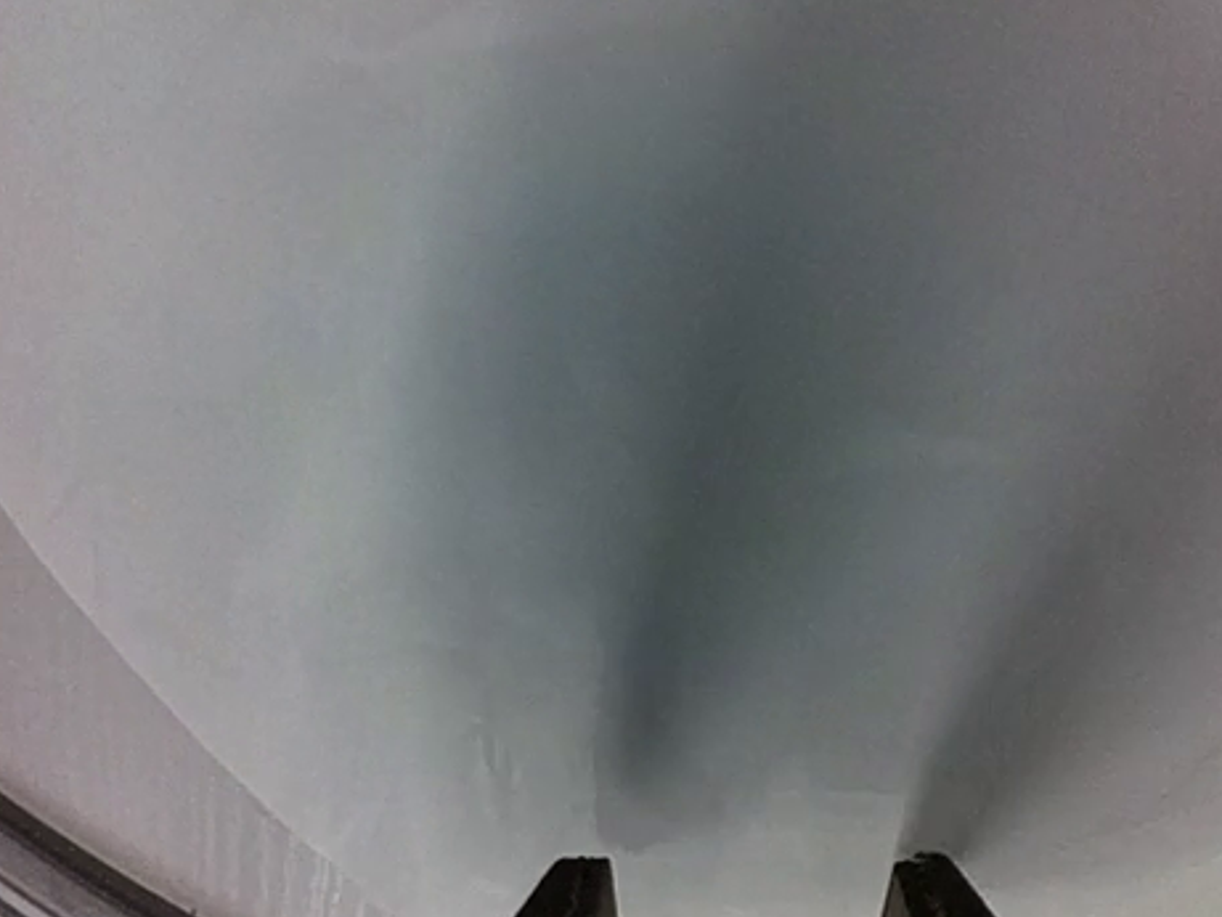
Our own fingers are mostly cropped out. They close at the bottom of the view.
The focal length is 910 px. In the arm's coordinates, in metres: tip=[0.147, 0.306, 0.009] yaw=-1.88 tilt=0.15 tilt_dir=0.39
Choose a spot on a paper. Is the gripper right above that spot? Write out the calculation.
Paper: at (751, 351)
Spot straight below the gripper: (775, 809)
Error right in the picture ≈ -0.003 m
Error up in the picture ≈ 0.058 m
Picture right, in the arm's axes = (cos(yaw), sin(yaw)) = (cos(-1.88), sin(-1.88)) = (-0.304, -0.953)
Picture up, in the arm's axes = (-sin(yaw), cos(yaw)) = (0.953, -0.304)
Move = error right * picture right + error up * picture up = -0.003 * (-0.304, -0.953) + 0.058 * (0.953, -0.304) = (0.056, -0.015) m
Goal = tip + move = (0.147, 0.306) + (0.056, -0.015) = (0.203, 0.291) m
Distance to move = sqrt(0.056^2 + (-0.015)^2) = 0.058 m
Lined up (within 0.02 m)? 0.058 >= 0.02, so no
